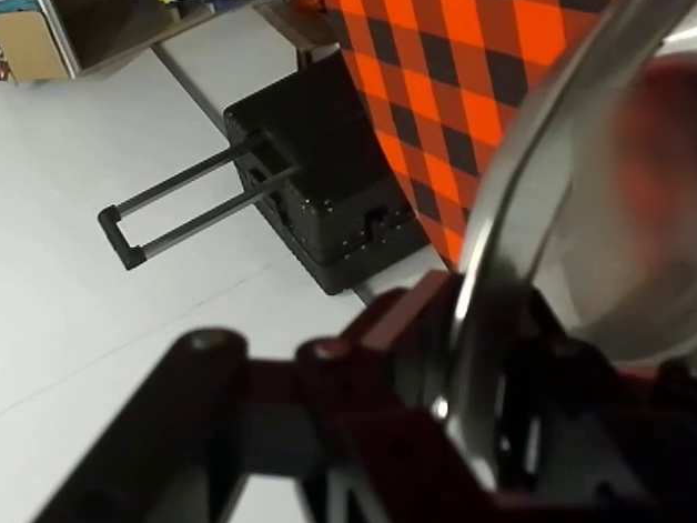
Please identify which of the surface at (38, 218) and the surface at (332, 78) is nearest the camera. The surface at (332, 78).
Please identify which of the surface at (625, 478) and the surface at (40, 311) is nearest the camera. The surface at (625, 478).
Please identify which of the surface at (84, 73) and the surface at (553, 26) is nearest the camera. The surface at (553, 26).
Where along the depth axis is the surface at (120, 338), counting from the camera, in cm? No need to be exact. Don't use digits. Two hundred two centimetres.
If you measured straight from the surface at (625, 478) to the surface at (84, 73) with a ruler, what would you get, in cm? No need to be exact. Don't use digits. Two hundred seventy-four centimetres.
